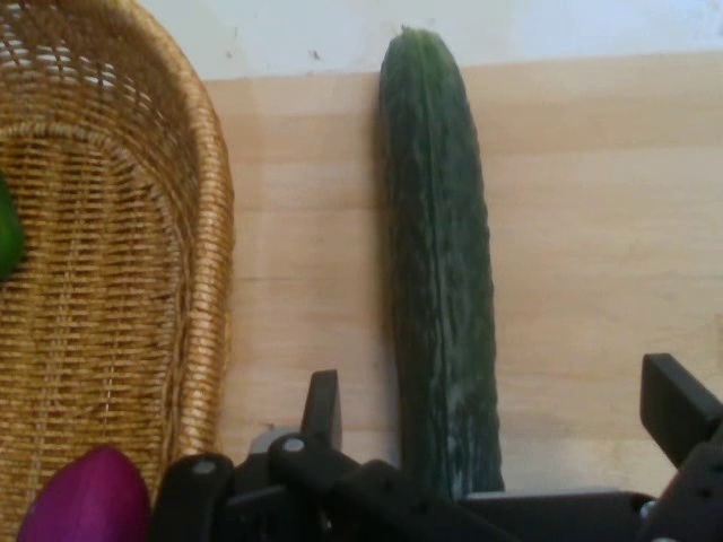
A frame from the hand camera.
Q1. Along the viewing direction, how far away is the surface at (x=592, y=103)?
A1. The surface at (x=592, y=103) appears at a camera distance of 300 millimeters.

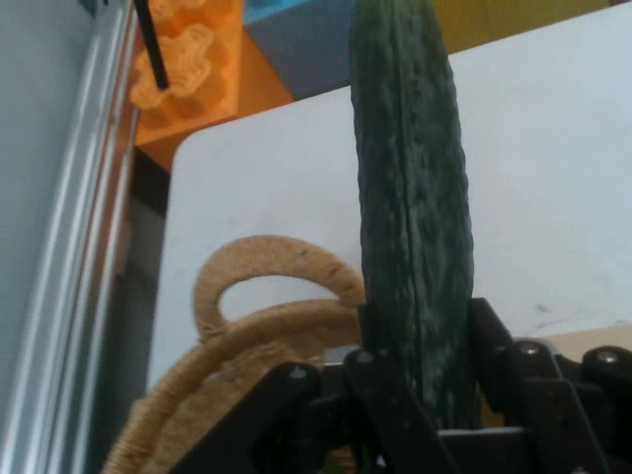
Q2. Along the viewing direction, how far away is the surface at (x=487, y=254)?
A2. The surface at (x=487, y=254) appears at a camera distance of 411 millimeters.

